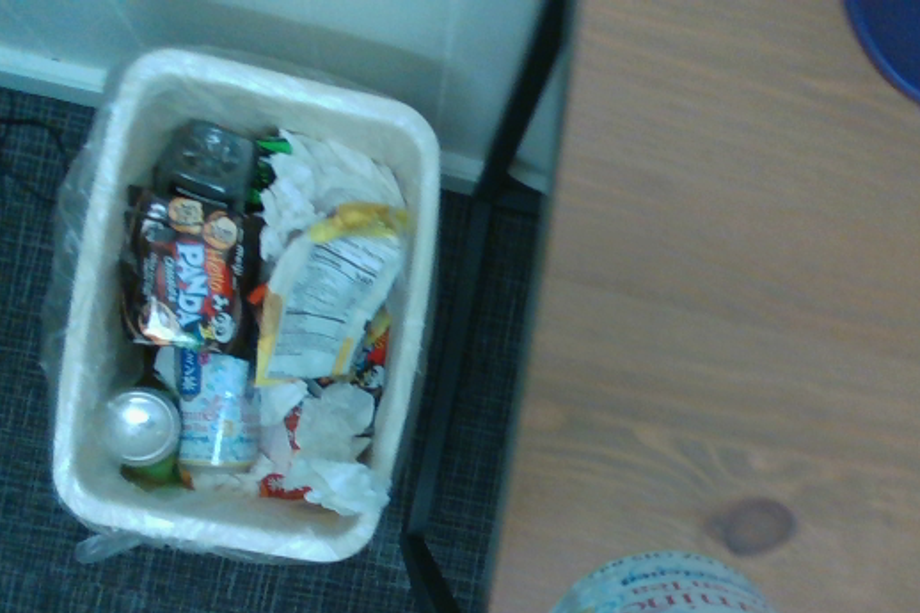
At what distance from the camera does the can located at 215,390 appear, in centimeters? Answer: That's 76.9 centimeters.
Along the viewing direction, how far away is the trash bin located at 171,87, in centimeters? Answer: I'd say 70.4 centimeters.
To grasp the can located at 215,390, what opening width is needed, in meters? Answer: Probably around 0.053 meters.
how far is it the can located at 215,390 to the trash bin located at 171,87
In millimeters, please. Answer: The distance is about 205 millimeters.
